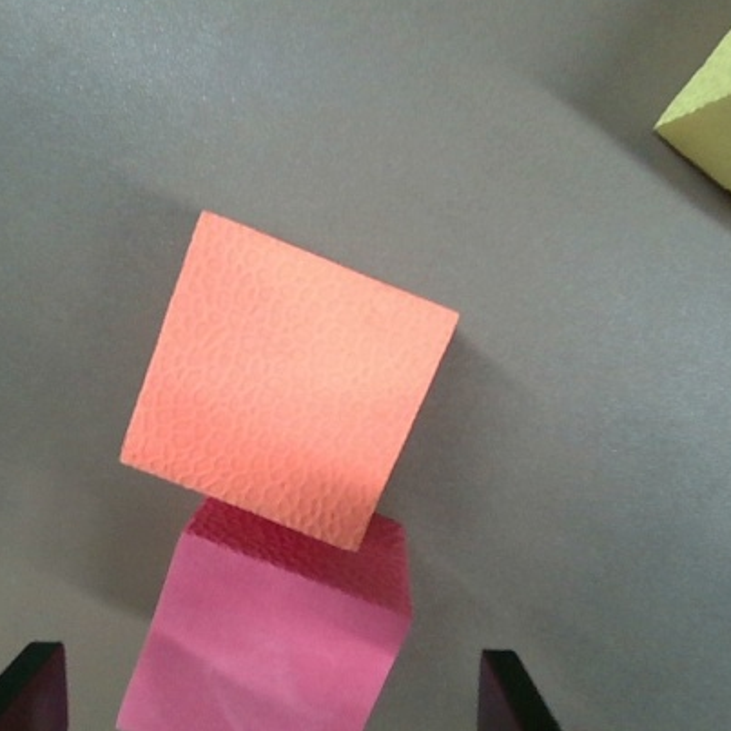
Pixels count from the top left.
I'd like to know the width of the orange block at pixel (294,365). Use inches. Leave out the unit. 2.3
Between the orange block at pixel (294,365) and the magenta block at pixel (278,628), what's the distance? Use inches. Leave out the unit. 2.6
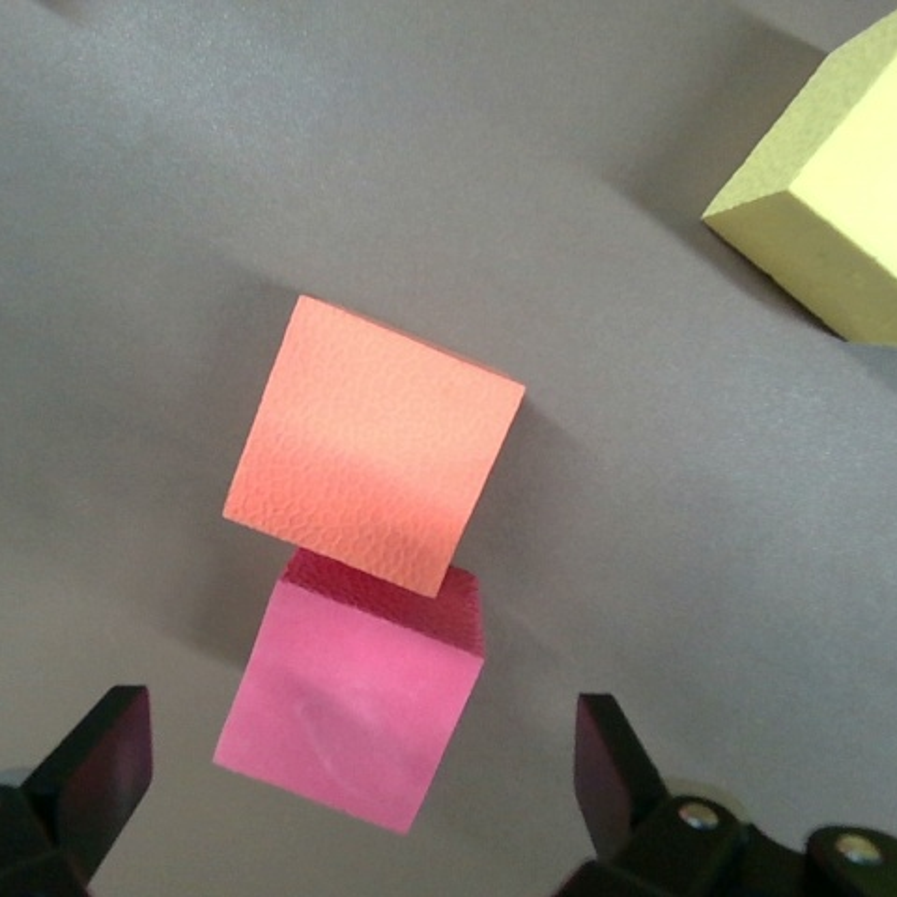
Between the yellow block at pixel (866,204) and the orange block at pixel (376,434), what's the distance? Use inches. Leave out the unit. 5.0
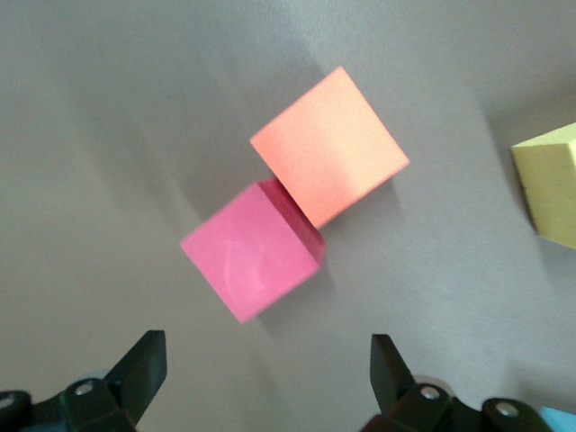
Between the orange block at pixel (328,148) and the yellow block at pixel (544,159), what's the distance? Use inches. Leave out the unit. 4.8
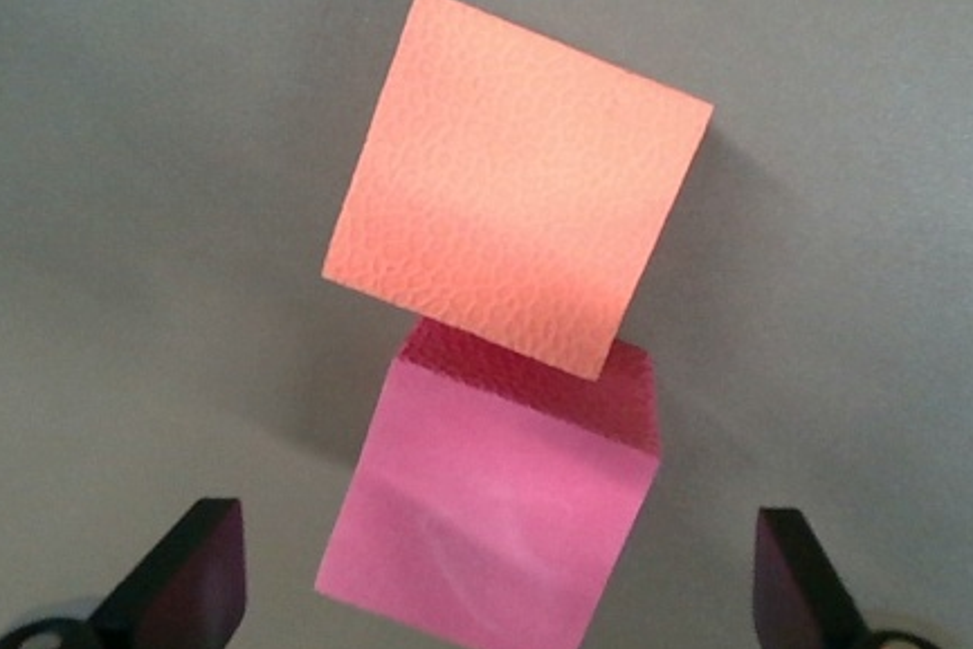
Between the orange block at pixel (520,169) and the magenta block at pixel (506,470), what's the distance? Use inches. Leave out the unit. 2.5
